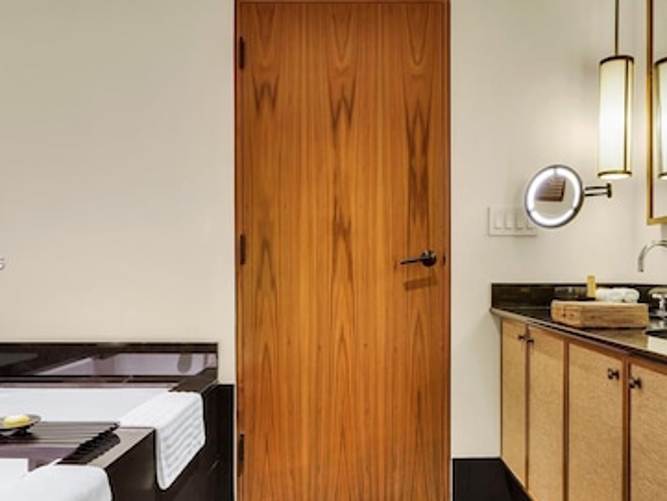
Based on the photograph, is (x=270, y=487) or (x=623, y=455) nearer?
(x=623, y=455)

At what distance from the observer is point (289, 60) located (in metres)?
2.68

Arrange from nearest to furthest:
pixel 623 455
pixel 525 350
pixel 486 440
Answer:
pixel 623 455, pixel 525 350, pixel 486 440

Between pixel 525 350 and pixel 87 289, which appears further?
pixel 87 289

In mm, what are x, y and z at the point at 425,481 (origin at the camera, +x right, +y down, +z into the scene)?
(399, 995, 2632)

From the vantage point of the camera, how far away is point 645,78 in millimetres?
2478

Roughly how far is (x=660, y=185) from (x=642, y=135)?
27cm

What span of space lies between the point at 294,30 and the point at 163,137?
725 millimetres

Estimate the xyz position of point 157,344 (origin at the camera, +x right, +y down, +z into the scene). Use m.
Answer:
(-0.74, 0.40, 2.65)

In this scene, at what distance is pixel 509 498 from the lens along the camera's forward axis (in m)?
2.60

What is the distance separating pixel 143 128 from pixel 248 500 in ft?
5.40

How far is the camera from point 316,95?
2673 mm

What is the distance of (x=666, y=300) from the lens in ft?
7.26

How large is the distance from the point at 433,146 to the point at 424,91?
0.24 metres

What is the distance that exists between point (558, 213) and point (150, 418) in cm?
182

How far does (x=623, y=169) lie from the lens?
2458mm

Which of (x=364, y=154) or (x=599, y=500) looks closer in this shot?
(x=599, y=500)

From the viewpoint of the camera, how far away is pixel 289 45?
2.69m

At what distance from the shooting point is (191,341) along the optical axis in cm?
266

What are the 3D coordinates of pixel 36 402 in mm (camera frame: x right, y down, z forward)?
(-1135, 581, 2409)

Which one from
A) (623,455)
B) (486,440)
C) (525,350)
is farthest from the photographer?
(486,440)

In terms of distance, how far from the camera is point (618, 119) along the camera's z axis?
2.47 metres

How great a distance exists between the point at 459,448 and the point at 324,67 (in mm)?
1735
